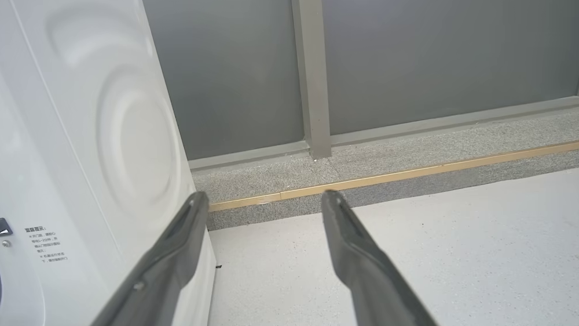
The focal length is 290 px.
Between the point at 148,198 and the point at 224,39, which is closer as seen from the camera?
the point at 148,198

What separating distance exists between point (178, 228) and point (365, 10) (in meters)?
1.389

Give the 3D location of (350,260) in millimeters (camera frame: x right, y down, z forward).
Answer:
(18, 29, 86)

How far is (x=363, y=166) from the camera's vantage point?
1.211m

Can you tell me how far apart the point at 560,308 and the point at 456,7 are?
4.004ft

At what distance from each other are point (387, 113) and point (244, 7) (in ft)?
2.660

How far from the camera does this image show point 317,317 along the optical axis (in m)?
0.720

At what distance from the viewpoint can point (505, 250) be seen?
0.871 meters

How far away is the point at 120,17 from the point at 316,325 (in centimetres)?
79.6

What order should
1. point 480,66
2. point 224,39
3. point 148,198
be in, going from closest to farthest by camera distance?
point 148,198
point 224,39
point 480,66

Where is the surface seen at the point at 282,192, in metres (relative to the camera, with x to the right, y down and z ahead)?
(-0.029, 0.115, 1.097)

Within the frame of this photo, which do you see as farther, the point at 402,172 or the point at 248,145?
the point at 248,145

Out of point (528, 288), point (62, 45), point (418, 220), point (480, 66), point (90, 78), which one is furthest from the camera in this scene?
point (480, 66)

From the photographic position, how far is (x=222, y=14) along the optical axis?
1.172 metres

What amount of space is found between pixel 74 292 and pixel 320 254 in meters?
0.720

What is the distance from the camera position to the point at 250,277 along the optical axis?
0.858 metres

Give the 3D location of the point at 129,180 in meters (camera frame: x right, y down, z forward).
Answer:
(-0.255, 0.028, 0.433)

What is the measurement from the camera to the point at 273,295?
791 mm

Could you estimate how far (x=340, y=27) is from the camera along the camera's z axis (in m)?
1.263

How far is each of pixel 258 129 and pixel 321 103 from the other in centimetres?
32.2

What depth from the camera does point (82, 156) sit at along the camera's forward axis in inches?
12.85

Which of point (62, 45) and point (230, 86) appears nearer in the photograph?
point (62, 45)

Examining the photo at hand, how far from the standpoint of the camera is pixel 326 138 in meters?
1.288
